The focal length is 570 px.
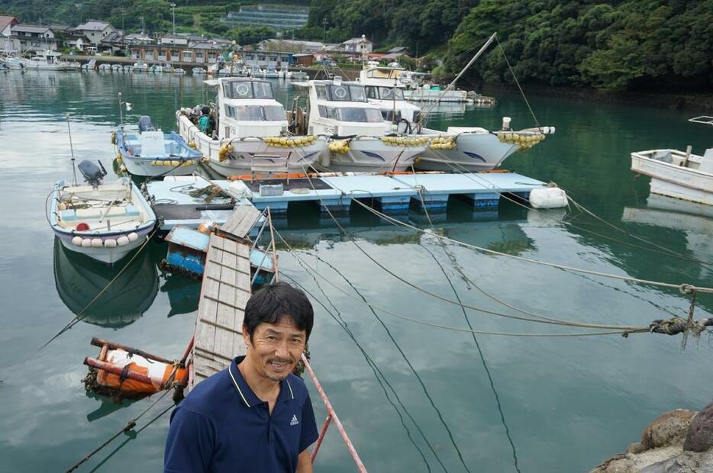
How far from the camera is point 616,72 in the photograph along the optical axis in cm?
4731

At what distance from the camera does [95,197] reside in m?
12.5

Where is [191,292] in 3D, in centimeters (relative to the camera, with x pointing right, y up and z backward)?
(-285, -97, -986)

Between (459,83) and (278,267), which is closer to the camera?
(278,267)

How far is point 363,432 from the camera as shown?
6352mm

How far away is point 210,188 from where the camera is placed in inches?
522

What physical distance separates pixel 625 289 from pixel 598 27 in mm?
47720

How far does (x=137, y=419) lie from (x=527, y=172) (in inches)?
718

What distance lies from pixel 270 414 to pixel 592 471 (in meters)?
4.11

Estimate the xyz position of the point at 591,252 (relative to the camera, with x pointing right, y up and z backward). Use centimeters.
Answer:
(523, -35, -1275)

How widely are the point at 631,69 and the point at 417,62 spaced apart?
33.7m

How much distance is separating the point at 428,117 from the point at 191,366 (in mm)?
36778

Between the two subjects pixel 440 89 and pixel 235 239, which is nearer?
pixel 235 239

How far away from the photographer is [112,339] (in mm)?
8219

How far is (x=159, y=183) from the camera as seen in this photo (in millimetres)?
14109

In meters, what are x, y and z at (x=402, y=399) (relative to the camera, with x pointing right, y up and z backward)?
(0.57, -2.00, -7.01)

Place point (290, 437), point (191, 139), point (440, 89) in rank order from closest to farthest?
point (290, 437) < point (191, 139) < point (440, 89)

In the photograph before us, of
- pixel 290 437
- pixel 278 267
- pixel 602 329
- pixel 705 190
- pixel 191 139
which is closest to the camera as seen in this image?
pixel 290 437

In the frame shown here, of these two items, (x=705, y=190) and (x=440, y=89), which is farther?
(x=440, y=89)

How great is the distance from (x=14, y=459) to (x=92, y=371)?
4.69 ft

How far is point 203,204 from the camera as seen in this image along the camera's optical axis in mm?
12453

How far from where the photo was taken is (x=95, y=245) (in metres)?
9.64

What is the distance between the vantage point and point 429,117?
41.2m
